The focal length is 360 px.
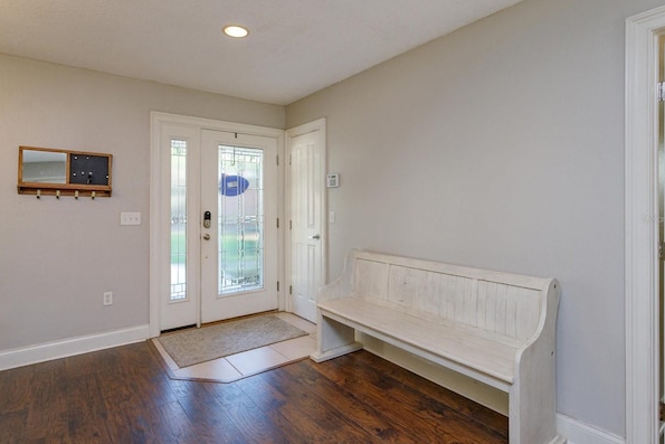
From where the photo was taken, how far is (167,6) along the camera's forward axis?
2.08 m

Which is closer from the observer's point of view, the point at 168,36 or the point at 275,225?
the point at 168,36

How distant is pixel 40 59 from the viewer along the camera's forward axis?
281 centimetres

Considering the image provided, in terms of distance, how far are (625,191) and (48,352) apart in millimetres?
4056

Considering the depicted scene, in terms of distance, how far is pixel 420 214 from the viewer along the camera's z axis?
2.69m

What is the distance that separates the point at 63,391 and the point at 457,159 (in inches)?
122

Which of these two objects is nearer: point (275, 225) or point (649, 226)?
point (649, 226)

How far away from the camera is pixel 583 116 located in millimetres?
1856

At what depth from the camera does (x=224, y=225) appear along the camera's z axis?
382 cm

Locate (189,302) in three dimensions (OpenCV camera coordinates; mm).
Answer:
(-1450, 813, 3627)

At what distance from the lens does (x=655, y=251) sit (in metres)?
1.66

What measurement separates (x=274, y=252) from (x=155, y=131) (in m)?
1.76

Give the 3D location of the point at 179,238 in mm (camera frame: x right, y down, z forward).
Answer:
(-1523, 165, 3551)

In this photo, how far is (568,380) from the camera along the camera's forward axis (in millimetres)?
1944

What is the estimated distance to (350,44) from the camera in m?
2.63

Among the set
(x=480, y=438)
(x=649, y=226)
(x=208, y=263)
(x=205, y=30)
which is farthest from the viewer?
(x=208, y=263)

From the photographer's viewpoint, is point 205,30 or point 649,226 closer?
point 649,226

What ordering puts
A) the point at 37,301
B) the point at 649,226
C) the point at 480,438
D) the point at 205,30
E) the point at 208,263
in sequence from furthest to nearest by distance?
the point at 208,263 → the point at 37,301 → the point at 205,30 → the point at 480,438 → the point at 649,226

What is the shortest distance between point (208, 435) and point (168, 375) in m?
0.87

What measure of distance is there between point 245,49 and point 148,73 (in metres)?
1.05

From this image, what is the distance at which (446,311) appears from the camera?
2385 millimetres

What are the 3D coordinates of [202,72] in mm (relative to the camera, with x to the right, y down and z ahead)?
(-1134, -1308, 3112)

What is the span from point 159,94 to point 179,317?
7.11ft
